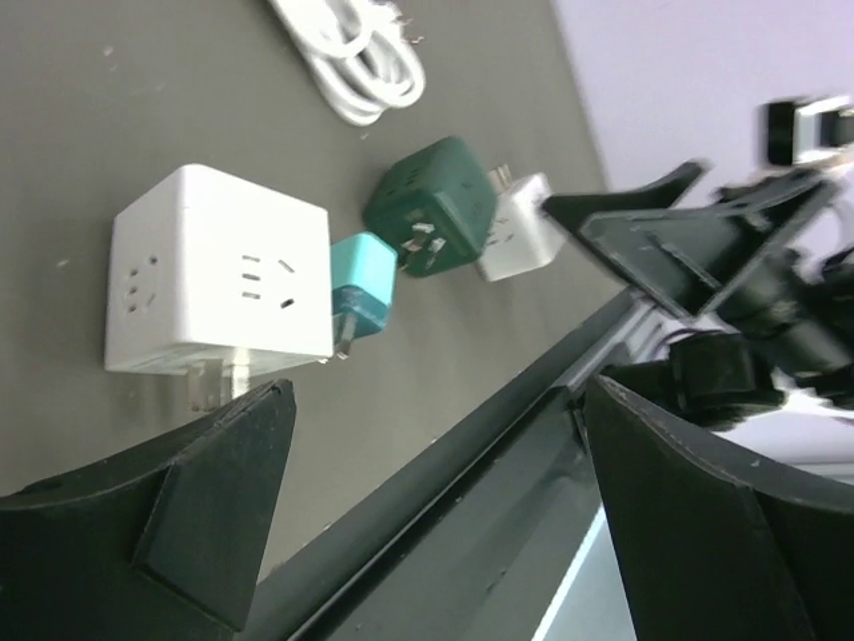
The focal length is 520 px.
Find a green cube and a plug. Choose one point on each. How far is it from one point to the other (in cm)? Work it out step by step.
Green cube: pixel (431, 207), depth ~ 28.6 cm
Plug: pixel (363, 259), depth ~ 24.5 cm
Difference across the image ~ 4.6 cm
Depth difference = 28.6 - 24.5 = 4.1 cm
Distance = sqrt(difference across the image**2 + depth difference**2) = sqrt(4.6**2 + 4.1**2) = 6.2 cm
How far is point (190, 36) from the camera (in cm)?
23.7
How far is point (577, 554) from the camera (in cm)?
42.9
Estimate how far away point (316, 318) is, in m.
0.188
